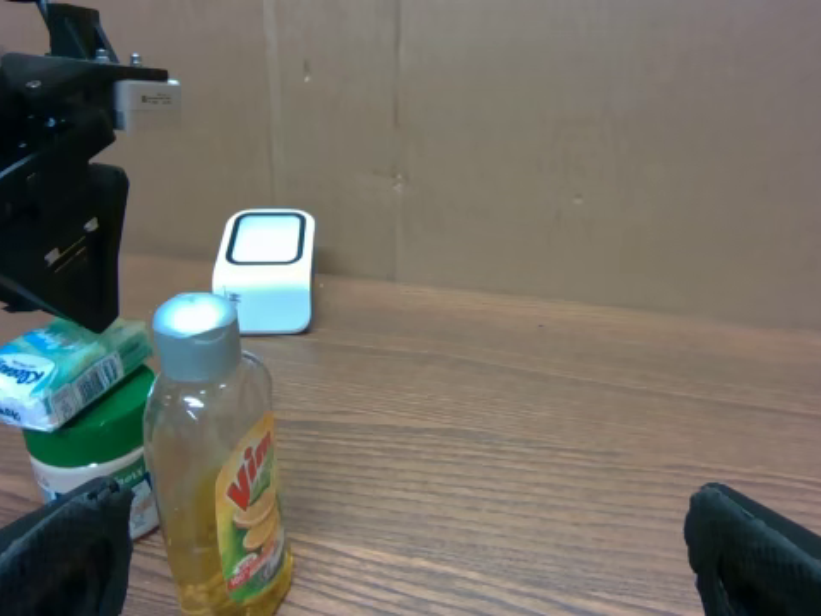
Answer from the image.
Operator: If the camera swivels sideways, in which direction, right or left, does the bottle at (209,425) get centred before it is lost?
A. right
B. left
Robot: B
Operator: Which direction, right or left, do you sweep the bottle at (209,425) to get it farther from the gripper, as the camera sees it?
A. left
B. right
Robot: A
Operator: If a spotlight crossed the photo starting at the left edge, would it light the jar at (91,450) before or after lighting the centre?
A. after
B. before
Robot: B
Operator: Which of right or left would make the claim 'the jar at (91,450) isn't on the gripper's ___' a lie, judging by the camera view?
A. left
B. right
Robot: A
